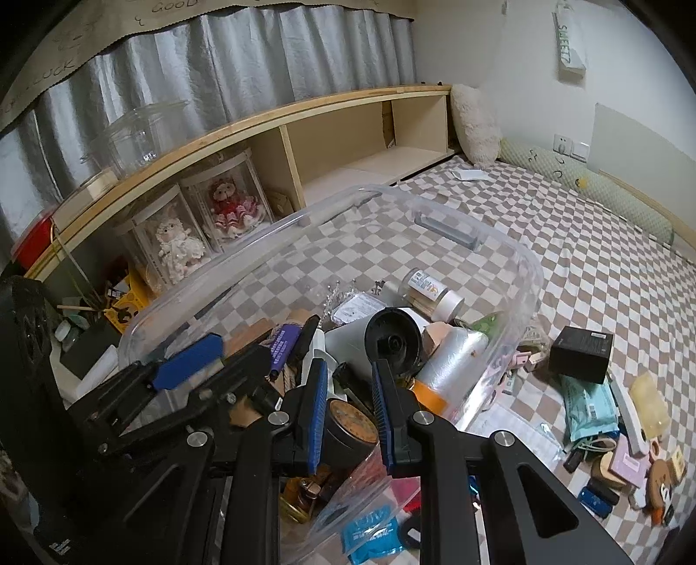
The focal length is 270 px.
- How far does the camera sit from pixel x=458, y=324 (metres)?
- Roughly 0.326 metres
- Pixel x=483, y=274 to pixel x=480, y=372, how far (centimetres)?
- Roughly 39.1 centimetres
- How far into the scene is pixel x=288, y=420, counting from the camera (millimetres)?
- Roughly 76 millimetres
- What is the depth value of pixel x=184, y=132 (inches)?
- Roughly 20.3 inches
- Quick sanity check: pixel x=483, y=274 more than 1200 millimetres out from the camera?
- No
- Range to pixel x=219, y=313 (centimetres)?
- Roughly 48.7 centimetres
